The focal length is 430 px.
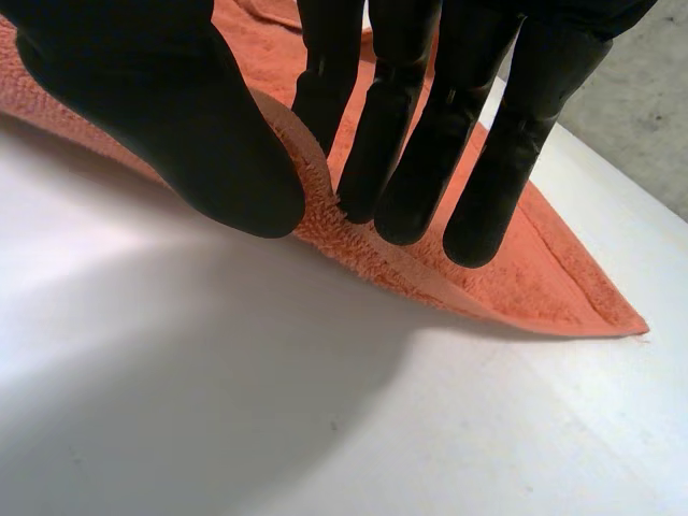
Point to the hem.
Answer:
[586,275]

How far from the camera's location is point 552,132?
58.4 centimetres

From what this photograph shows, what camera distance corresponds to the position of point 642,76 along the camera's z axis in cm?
55.8

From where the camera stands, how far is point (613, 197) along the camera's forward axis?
0.529m

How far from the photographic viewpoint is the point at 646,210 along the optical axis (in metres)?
0.543

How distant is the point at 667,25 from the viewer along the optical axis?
53.1 cm

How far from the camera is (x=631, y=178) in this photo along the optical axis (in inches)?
23.45

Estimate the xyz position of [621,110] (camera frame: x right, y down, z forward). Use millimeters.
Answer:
(390, -200, 581)

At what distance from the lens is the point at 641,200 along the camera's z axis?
1.813ft

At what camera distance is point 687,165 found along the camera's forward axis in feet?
1.812
